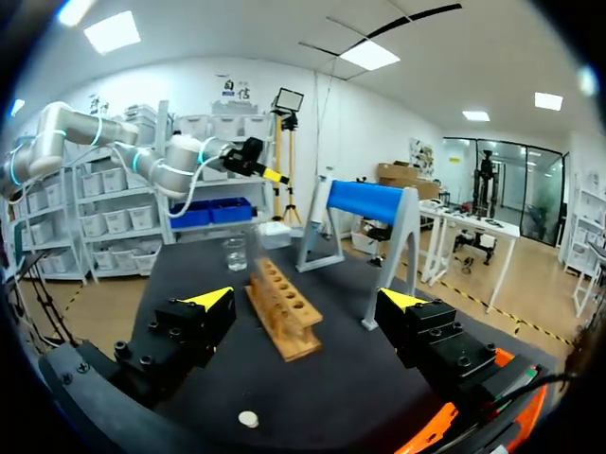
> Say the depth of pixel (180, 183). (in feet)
1.5 ft.
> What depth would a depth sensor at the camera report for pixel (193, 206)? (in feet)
6.7 ft.
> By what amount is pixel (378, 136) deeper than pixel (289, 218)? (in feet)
2.4 ft.
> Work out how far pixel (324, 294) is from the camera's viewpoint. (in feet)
1.5 ft.
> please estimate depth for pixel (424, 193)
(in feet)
9.8 ft.
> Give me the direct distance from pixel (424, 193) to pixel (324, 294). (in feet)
10.7 ft.
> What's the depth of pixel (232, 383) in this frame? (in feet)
0.7 ft.
